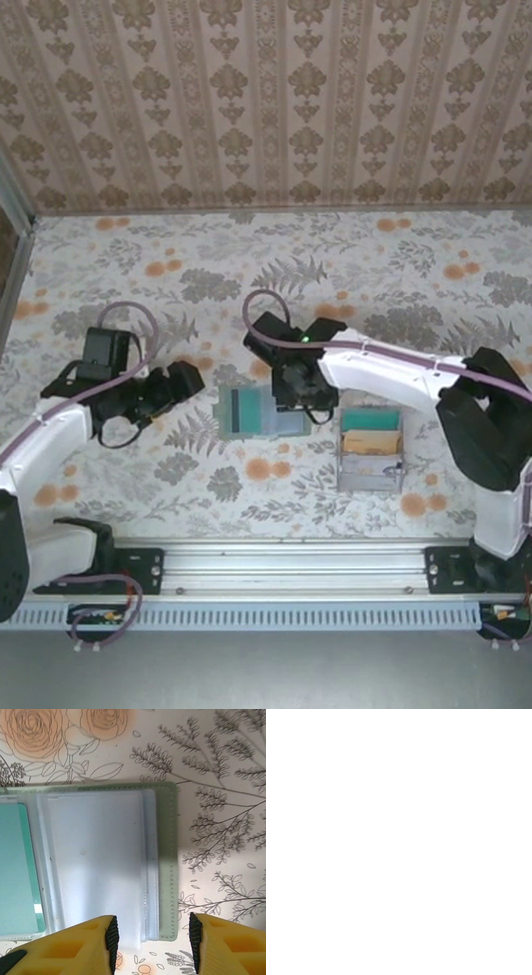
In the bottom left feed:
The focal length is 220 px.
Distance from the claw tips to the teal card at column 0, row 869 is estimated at 0.107 m.
